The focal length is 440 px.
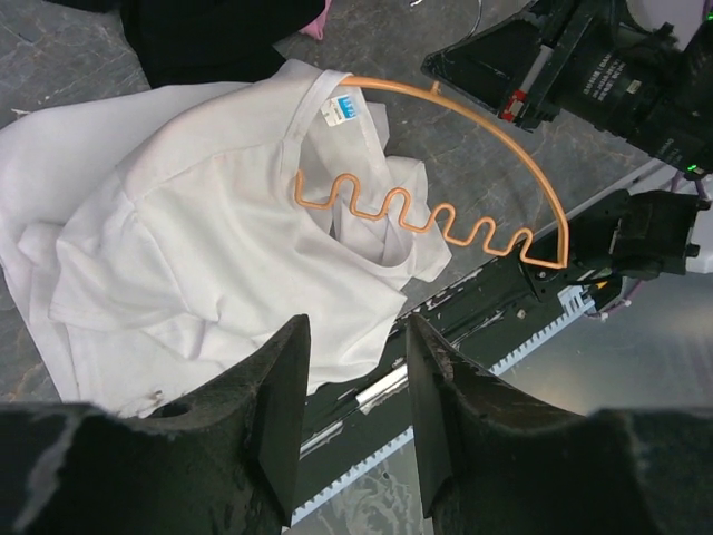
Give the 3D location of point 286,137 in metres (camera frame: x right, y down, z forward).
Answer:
(-0.061, -0.103, 0.346)

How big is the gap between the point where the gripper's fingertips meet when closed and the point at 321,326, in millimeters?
266

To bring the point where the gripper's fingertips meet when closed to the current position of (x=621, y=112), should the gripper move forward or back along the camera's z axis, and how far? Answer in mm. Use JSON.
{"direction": "forward", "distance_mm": 111}

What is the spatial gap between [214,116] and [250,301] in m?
0.159

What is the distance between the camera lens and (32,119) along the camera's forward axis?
0.360 metres

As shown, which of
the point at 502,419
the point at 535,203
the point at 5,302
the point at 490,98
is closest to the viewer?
the point at 502,419

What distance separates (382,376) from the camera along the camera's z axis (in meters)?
0.476

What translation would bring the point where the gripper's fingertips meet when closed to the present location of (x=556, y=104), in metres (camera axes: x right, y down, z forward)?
(0.132, -0.129, 0.141)

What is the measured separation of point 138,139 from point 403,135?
26.6cm

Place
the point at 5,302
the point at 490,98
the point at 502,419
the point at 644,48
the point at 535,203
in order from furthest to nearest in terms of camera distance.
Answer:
the point at 535,203 > the point at 5,302 > the point at 490,98 > the point at 644,48 > the point at 502,419

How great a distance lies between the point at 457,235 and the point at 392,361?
0.162 meters

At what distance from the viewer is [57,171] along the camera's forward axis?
1.219 ft

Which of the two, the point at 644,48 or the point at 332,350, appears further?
the point at 332,350

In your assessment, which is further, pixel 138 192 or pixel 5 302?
pixel 5 302

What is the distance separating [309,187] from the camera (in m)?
0.414

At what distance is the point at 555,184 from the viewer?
1.817 feet

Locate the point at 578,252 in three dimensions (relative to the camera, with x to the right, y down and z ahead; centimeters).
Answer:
(26.9, -1.8, 54.0)

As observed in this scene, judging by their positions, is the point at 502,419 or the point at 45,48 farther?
the point at 45,48

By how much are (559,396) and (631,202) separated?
25.7 cm

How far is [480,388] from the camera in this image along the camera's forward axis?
0.277ft

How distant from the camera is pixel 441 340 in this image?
0.115m

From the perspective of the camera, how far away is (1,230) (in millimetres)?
359

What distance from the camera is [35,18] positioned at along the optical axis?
0.365 metres

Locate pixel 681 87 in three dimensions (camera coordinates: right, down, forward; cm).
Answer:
(16.8, -9.5, 22.8)

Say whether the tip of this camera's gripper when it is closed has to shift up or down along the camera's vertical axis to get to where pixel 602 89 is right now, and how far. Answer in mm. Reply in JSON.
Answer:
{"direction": "up", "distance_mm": 127}

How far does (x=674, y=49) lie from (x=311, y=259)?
31.1cm

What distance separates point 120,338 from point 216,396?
36.7cm
